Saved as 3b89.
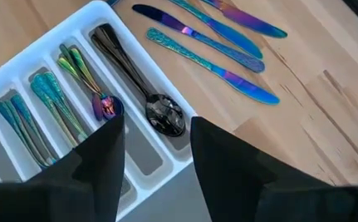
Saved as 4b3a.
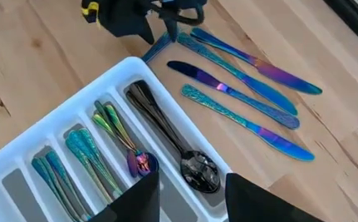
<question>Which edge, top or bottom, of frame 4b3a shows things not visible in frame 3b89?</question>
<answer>top</answer>
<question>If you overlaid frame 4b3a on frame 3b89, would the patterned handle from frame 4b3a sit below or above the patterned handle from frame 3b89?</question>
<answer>below</answer>
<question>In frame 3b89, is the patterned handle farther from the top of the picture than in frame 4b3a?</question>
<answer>no</answer>
